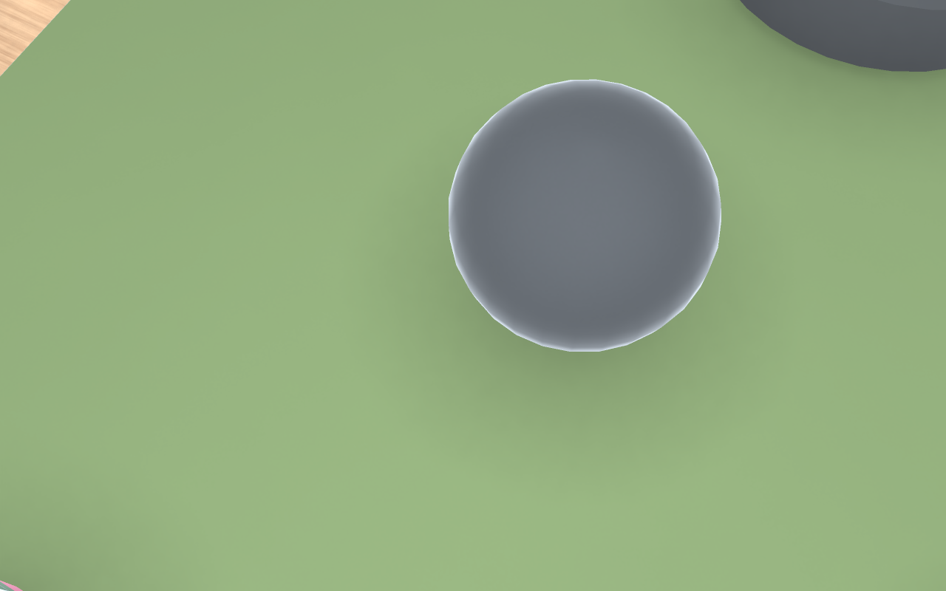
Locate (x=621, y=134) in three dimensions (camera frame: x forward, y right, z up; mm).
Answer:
(202, 32, 35)

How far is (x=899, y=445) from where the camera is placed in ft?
0.787

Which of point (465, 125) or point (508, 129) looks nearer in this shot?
point (508, 129)

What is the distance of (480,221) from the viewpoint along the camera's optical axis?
0.209 m

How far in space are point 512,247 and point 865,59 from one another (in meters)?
0.148

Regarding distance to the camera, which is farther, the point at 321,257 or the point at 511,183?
the point at 321,257

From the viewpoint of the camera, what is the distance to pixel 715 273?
261 mm

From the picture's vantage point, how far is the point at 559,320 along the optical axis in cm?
21.0

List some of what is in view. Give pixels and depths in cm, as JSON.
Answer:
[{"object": "ball", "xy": [584, 215], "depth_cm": 19.8}]

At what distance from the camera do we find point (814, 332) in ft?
0.831

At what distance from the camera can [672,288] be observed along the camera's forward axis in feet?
0.685

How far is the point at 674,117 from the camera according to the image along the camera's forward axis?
0.213 m

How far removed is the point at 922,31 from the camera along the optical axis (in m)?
0.268

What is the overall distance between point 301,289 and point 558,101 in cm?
9.4

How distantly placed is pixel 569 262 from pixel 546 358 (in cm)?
5.6

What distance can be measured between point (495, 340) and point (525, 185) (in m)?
0.063

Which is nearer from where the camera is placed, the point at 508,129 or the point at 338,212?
the point at 508,129

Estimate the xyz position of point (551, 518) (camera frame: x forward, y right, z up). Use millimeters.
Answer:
(233, 20, -56)
